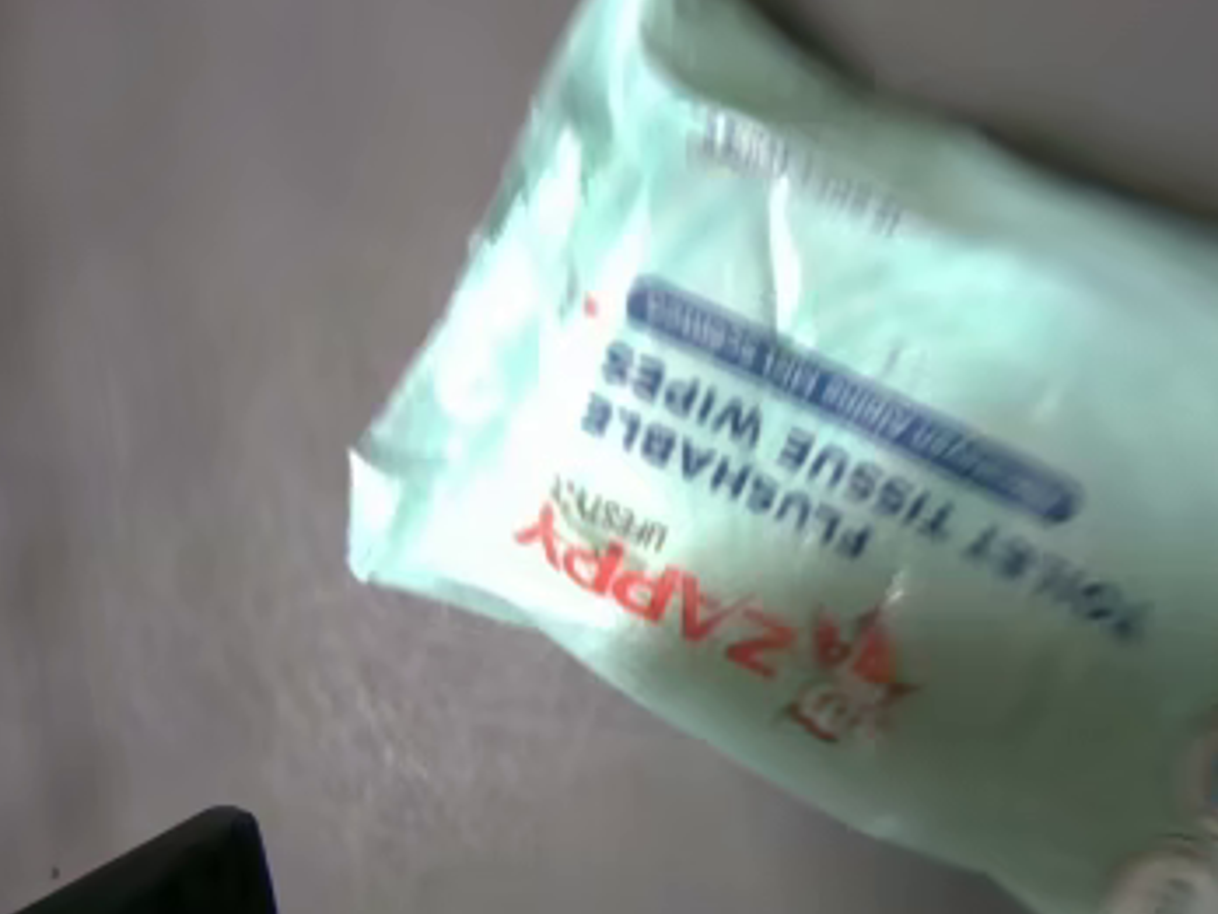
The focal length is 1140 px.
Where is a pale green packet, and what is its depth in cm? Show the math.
Position in the image: (1125, 555)
Endpoints: (878, 836), (1190, 221)
Apparent size = sqrt((1190 - 878)^2 + (836 - 221)^2) = 690 px
Physical size: about 7.0 cm
Distance from the camera = focal length * physical size / apparent size = 1140 * 7.0 / 690 = 11.6 cm
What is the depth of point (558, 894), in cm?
15.2
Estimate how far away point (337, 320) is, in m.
0.15
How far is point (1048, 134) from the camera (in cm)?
12.5
